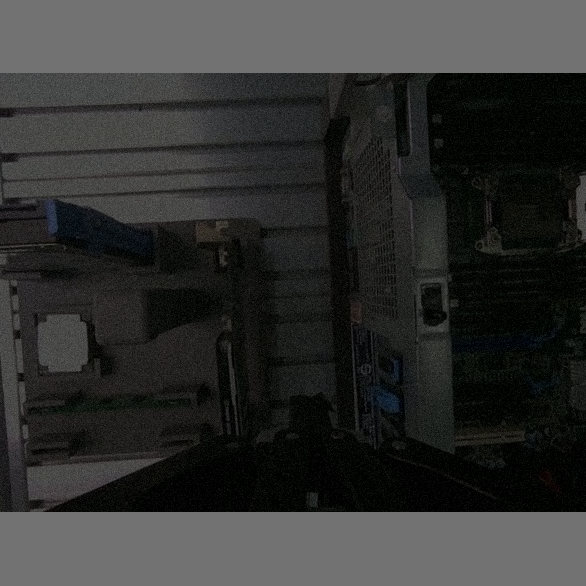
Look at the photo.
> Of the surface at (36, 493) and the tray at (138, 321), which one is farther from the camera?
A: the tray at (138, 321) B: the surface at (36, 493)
B
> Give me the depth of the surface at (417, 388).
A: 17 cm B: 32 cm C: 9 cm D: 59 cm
A
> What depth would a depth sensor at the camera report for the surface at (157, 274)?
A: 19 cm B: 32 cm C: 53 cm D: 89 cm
B
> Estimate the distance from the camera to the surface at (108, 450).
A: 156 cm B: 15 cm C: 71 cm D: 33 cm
D
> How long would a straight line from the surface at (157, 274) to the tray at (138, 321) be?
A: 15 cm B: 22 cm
A
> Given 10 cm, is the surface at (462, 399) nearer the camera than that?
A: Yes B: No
B
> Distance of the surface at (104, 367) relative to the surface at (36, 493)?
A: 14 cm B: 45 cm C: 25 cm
A
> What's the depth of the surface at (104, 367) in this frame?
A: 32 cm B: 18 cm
A
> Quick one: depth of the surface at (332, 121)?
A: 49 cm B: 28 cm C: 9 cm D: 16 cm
B
